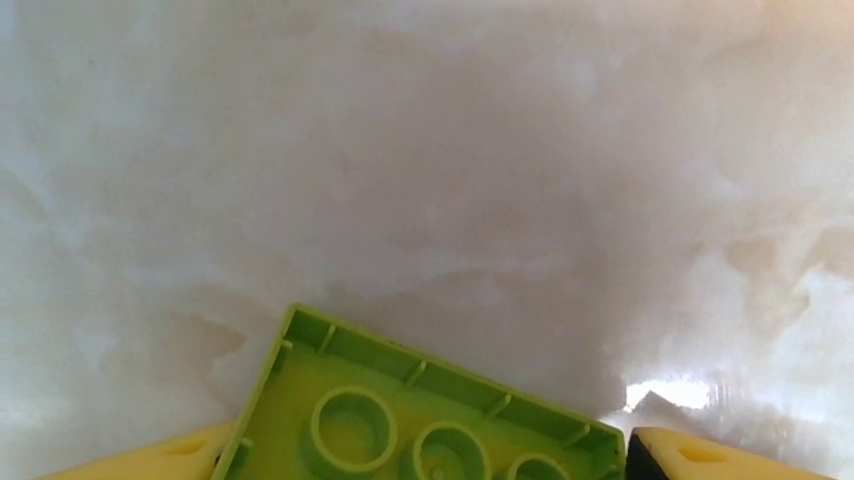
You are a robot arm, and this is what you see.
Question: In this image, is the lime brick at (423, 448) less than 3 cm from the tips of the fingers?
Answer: yep

